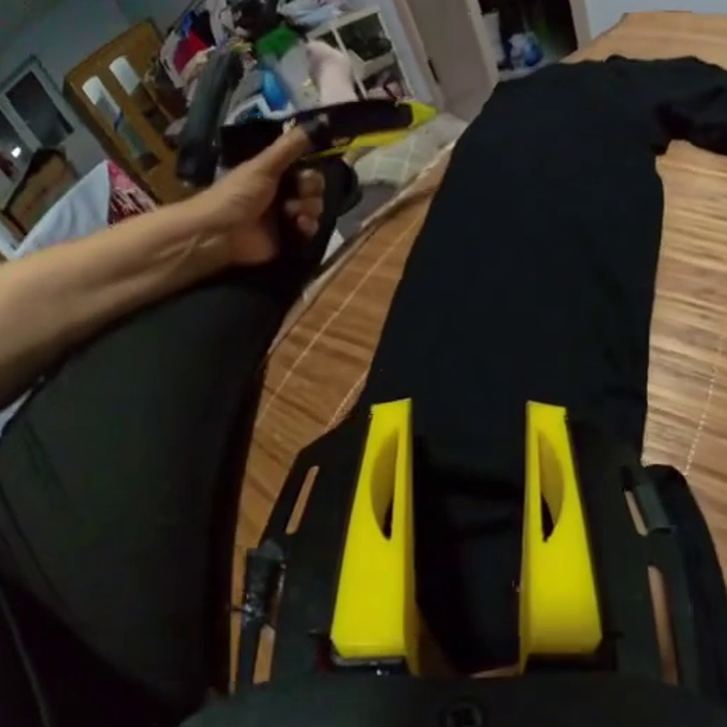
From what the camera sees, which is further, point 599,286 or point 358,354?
point 358,354

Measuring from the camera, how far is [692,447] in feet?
0.560

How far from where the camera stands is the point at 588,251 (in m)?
0.280

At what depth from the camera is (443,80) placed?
2350 mm

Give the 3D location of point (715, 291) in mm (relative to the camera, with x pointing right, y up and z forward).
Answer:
(263, 69, 217)

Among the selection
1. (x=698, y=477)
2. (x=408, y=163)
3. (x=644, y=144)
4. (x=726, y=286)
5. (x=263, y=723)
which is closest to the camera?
(x=263, y=723)

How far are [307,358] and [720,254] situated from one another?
1.294 feet

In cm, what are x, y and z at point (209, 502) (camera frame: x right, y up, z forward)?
(-13.9, -11.3, 32.0)

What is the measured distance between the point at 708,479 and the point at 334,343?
327 millimetres

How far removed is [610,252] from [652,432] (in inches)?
6.35

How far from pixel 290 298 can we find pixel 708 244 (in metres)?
0.438

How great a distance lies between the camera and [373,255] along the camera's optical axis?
0.438 meters

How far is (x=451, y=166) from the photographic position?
17.97 inches

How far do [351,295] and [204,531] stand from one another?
264 mm

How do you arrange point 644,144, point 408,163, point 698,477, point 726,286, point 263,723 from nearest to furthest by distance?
point 263,723
point 698,477
point 726,286
point 644,144
point 408,163

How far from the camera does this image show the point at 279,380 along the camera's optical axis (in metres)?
0.392

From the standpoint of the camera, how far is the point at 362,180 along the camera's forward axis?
74.0cm

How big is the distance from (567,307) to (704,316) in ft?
0.353

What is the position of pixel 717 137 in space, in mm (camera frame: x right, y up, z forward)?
(387, 300, 294)

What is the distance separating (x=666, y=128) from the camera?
35.4cm

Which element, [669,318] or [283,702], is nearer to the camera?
[283,702]

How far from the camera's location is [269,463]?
1.109ft

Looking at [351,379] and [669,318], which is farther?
[351,379]
